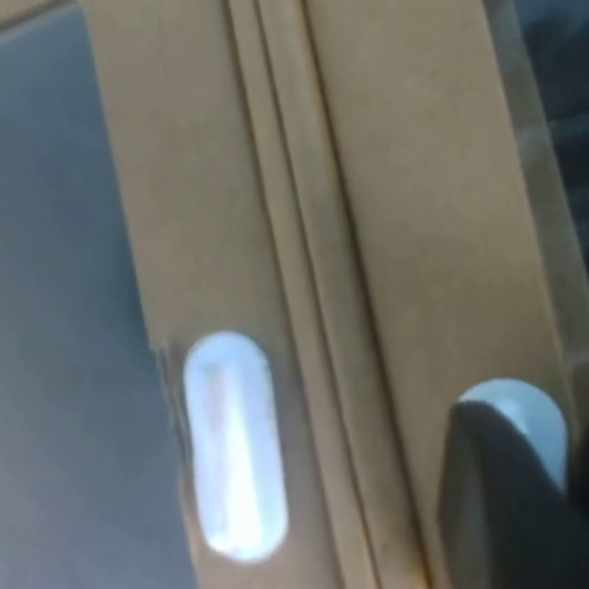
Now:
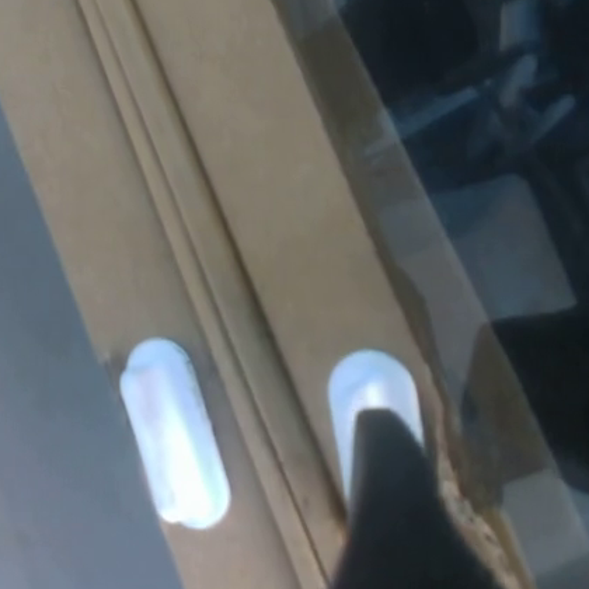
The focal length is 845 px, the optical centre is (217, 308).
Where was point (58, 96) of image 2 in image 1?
[162, 31]
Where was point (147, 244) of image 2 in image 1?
[242, 223]
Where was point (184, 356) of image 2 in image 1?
[263, 360]
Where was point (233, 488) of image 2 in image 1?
[291, 520]
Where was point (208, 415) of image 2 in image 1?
[278, 433]
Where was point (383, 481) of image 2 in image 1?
on the gripper
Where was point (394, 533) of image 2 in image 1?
on the gripper
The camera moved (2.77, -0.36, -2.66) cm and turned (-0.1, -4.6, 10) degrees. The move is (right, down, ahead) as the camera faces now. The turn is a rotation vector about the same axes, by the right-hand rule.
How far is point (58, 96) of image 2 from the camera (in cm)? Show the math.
Same point in image 1: (162, 31)
Lens distortion: small
Corrected for the turn = (162, 31) rotated by (0.1, 4.6, -10) degrees = (182, 38)
Shift in x = 182 − 58 = 124 px
Pixels from centre = 182 − 217 = -35 px
Depth = (focal length × move right − pixels from centre × move ahead) ÷ shift = (845 × 2.77 − (-35) × (-2.66)) ÷ 124 = (2340.65 − 93.1) ÷ 124 = 2247.55 ÷ 124 = 18.1 cm
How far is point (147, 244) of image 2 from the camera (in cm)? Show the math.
Same point in image 1: (242, 223)
Lens distortion: small
Corrected for the turn = (242, 223) rotated by (0.1, 4.6, -10) degrees = (294, 212)
Shift in x = 294 − 147 = 147 px
Pixels from centre = 294 − 217 = 77 px
Depth = (focal length × move right − pixels from centre × move ahead) ÷ shift = (845 × 2.77 − 77 × (-2.66)) ÷ 147 = (2340.65 − (-204.82)) ÷ 147 = 2545.47 ÷ 147 = 17.3 cm
